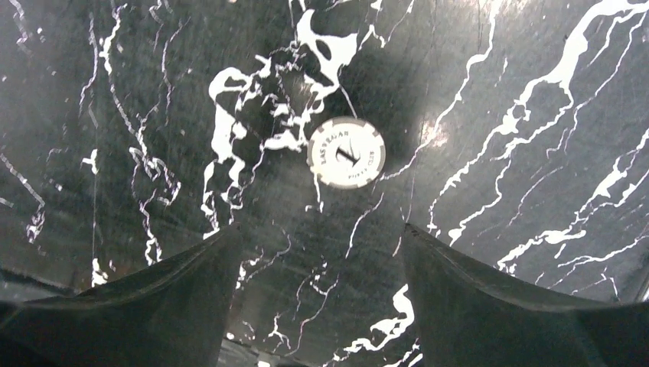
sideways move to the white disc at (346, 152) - right: 1.3 cm
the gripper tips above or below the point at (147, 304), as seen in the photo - above
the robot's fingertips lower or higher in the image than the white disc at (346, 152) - lower
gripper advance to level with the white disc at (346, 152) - 4.0 cm
